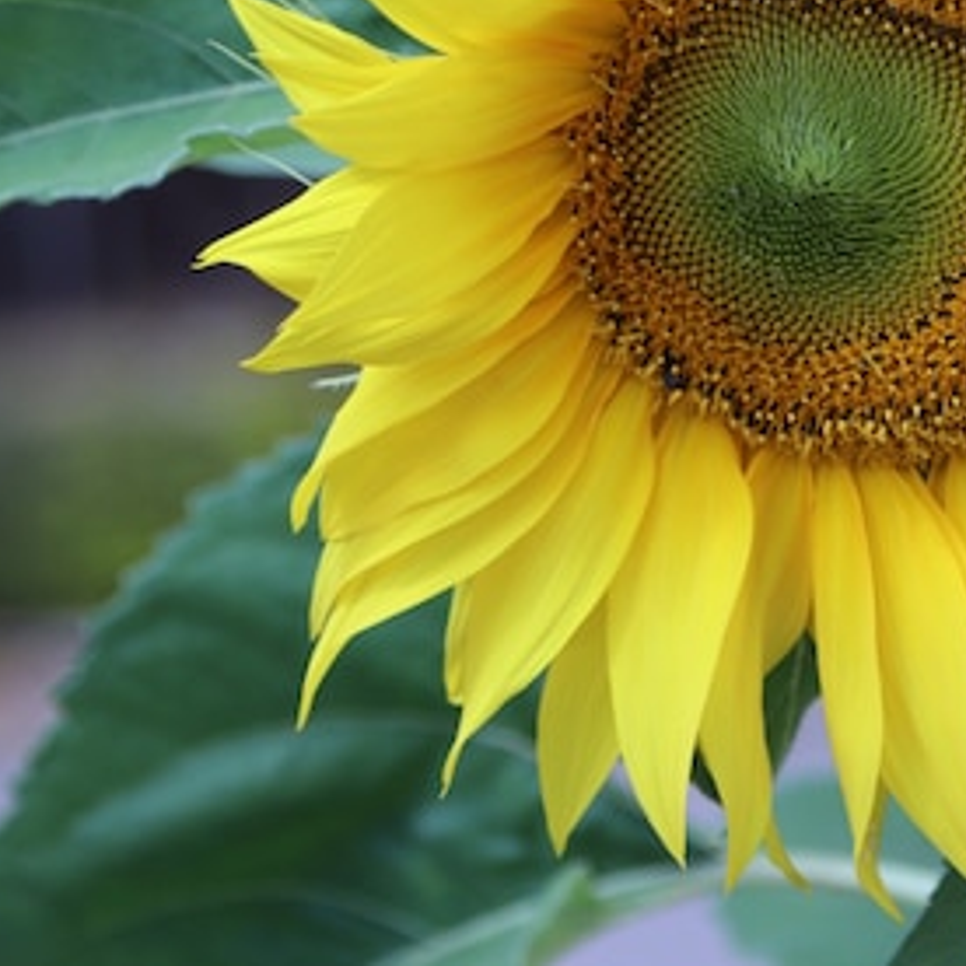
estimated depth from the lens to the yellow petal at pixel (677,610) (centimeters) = 60
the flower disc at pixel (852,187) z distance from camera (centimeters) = 65
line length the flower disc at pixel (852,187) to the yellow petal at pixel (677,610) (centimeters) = 8
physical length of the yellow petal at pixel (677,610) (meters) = 0.06
